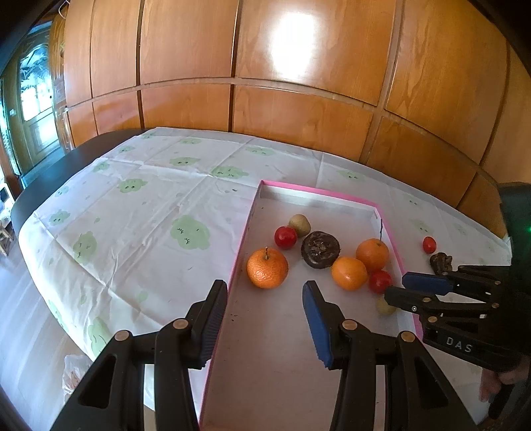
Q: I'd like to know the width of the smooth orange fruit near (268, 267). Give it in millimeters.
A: The true width of the smooth orange fruit near (268, 267) is 37 millimeters.
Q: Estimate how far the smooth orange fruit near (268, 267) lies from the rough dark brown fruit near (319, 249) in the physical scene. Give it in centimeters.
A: Taking depth into account, the rough dark brown fruit near (319, 249) and the smooth orange fruit near (268, 267) are 7 centimeters apart.
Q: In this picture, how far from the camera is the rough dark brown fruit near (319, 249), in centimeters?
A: The z-distance from the camera to the rough dark brown fruit near (319, 249) is 21 centimeters.
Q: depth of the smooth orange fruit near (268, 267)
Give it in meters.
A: Looking through the camera, the smooth orange fruit near (268, 267) is about 0.18 meters away.
